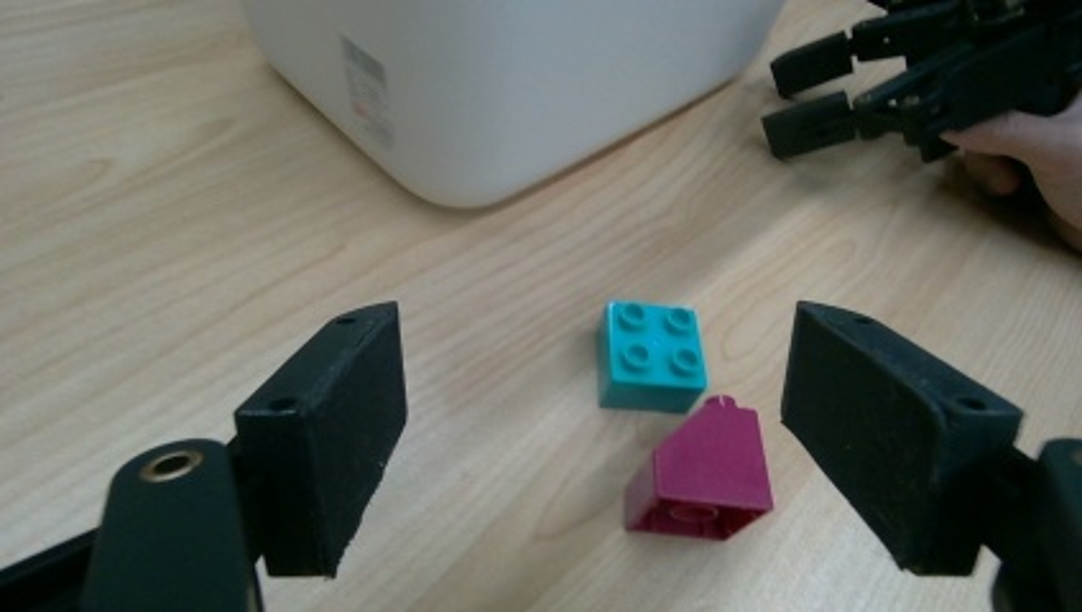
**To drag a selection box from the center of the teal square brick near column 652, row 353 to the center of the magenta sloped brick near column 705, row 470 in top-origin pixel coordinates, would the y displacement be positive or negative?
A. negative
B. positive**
B.

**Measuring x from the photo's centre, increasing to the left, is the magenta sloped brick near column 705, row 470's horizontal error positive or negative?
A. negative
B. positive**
A.

